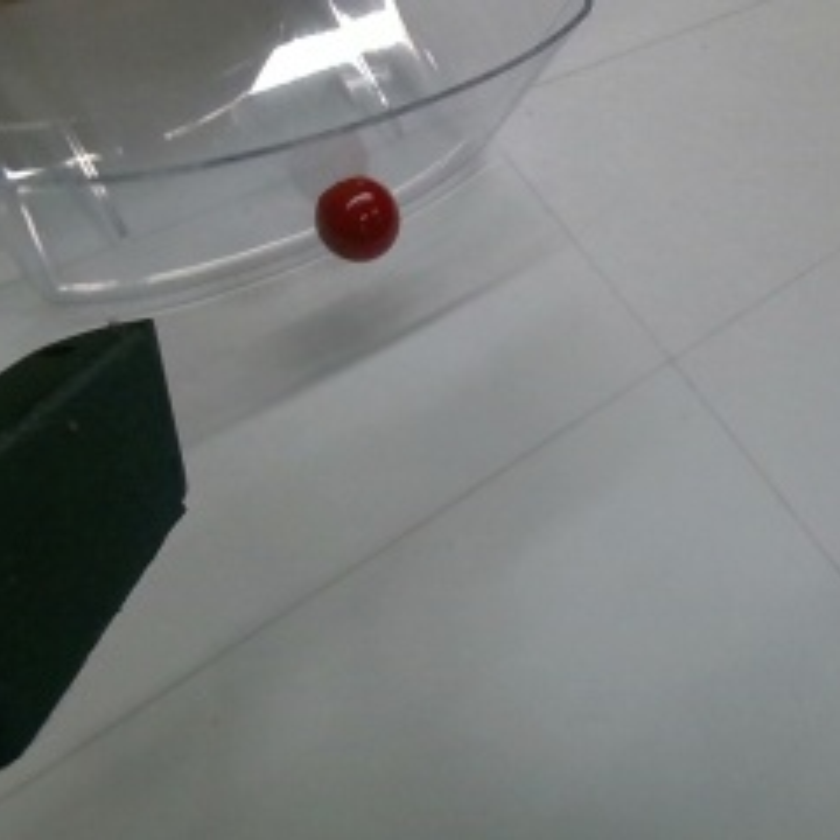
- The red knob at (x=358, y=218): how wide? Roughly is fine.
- 16 mm
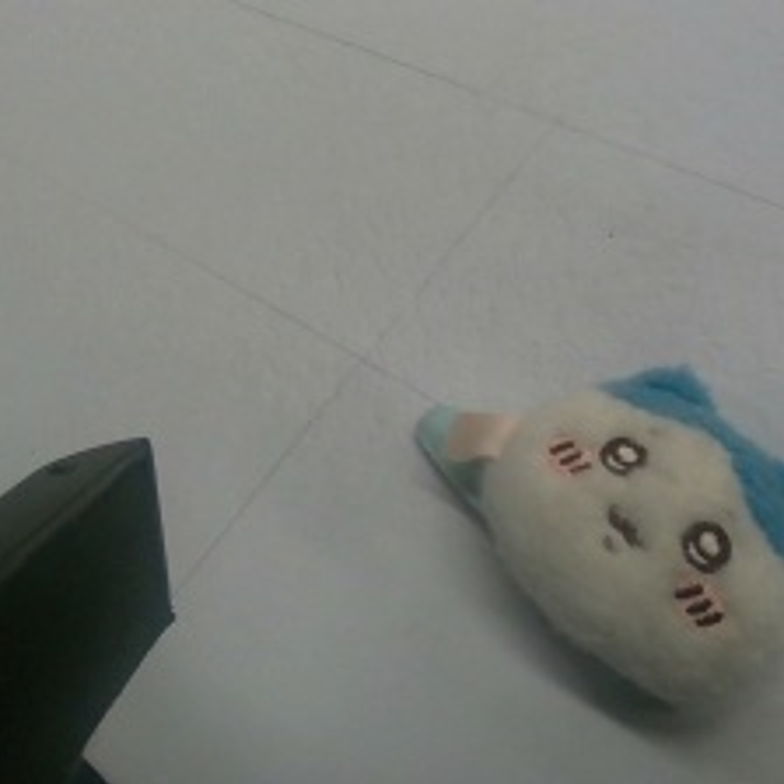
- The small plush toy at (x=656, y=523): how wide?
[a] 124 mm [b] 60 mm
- b
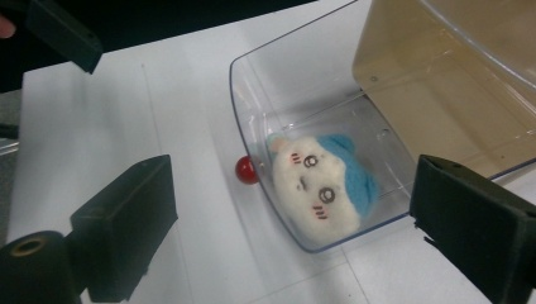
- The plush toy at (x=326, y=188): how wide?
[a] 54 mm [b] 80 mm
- a
